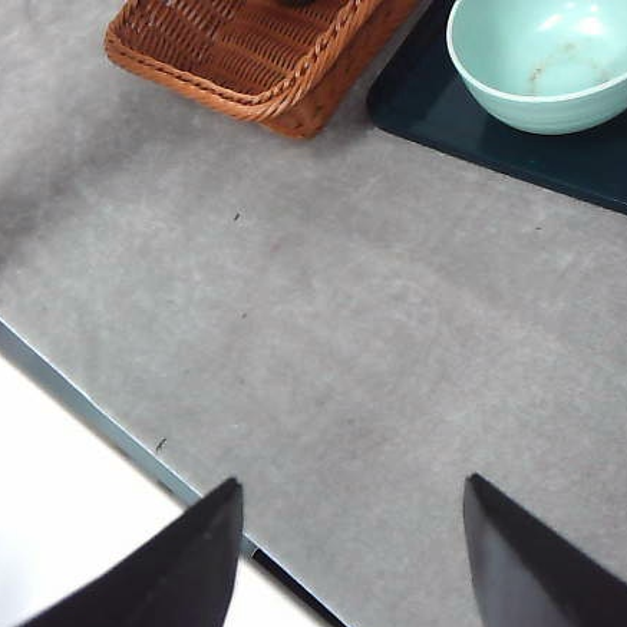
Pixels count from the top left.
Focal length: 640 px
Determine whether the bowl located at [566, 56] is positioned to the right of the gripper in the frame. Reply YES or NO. YES
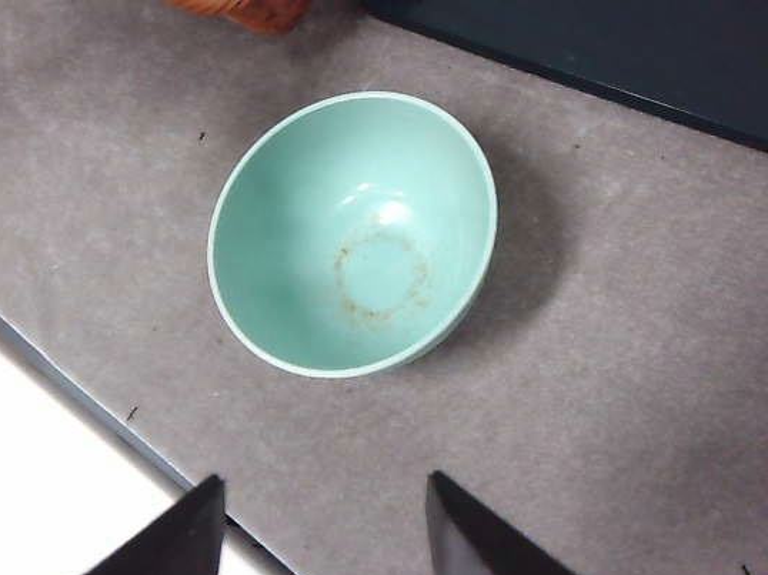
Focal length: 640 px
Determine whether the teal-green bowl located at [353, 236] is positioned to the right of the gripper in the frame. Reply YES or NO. YES
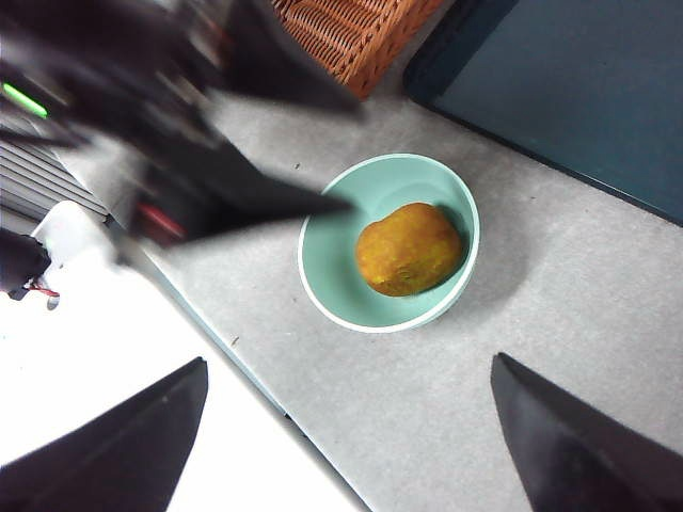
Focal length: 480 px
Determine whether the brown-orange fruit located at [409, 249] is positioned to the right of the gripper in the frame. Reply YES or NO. YES
